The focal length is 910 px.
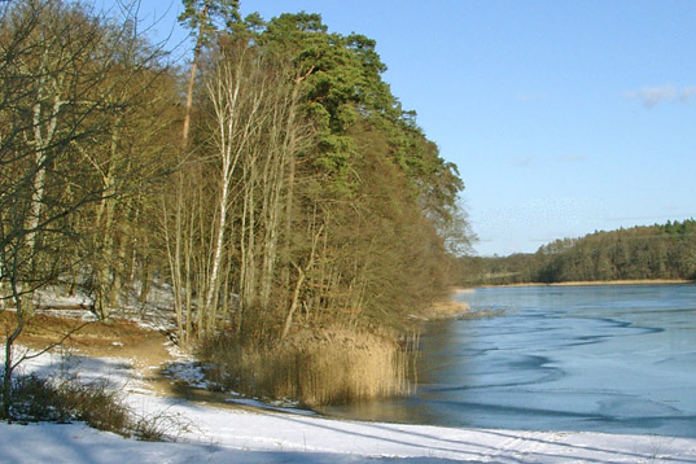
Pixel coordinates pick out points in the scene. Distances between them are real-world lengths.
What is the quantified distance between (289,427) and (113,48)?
5.30 metres

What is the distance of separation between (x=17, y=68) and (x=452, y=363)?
20872mm

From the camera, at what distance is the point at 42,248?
30.2 feet

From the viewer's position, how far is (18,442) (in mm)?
7481

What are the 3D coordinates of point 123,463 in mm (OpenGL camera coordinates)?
(-1709, -1767, -6941)

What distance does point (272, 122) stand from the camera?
1031 inches

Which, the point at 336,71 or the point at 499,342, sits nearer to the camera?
the point at 336,71

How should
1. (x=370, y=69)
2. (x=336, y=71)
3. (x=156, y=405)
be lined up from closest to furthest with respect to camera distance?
(x=156, y=405)
(x=336, y=71)
(x=370, y=69)

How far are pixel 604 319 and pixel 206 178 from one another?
2897cm

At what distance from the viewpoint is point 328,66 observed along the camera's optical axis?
3024 centimetres

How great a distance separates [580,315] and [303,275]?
31.3 m

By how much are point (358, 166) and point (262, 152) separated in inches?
207

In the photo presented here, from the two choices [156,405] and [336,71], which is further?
[336,71]

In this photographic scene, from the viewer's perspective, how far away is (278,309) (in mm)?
26562

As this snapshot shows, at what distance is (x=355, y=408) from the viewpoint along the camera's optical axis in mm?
18463

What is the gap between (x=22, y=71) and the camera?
34.6ft

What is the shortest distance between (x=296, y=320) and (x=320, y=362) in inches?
242

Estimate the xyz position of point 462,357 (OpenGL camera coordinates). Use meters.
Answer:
(3.82, -4.18, -30.30)

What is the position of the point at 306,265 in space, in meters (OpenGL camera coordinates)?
(-1.24, -1.00, -27.51)

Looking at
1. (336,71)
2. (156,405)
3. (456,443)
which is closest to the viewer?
(456,443)

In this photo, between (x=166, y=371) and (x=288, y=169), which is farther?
(x=288, y=169)

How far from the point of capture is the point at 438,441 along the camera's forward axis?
1136 centimetres

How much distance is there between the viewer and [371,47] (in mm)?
35562
